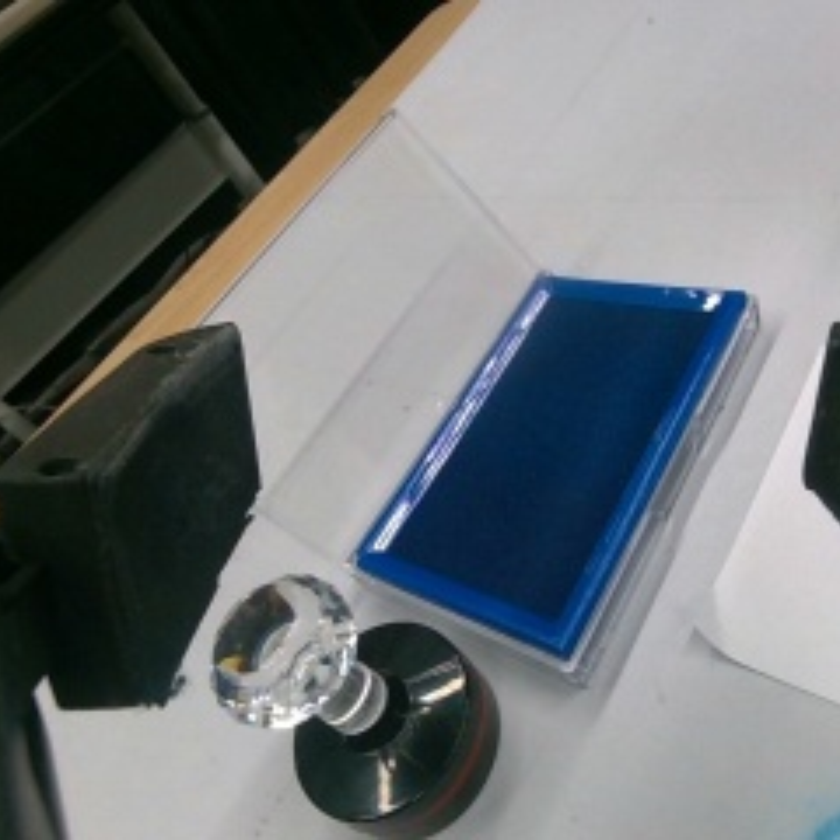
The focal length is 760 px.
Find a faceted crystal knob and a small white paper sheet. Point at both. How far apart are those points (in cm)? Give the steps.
Faceted crystal knob: at (288, 677), depth: about 16.0 cm
Small white paper sheet: at (806, 617), depth: about 19.1 cm
Offset across the image: about 12.3 cm
Depth offset = 19.1 - 16.0 = 3.1 cm
Straight-line distance = sqrt(offset across the image^2 + depth offset^2) = sqrt(12.3^2 + 3.1^2) = 12.7 cm
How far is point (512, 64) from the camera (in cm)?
46.6
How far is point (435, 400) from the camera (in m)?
0.301
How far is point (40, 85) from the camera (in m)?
1.537
